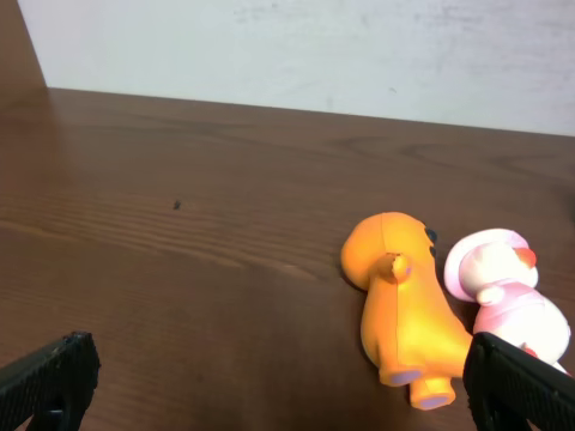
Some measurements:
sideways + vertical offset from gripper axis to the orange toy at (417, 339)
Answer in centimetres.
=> 8.2 cm to the right / 8.9 cm down.
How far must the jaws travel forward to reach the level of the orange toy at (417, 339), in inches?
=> 3.9 in.
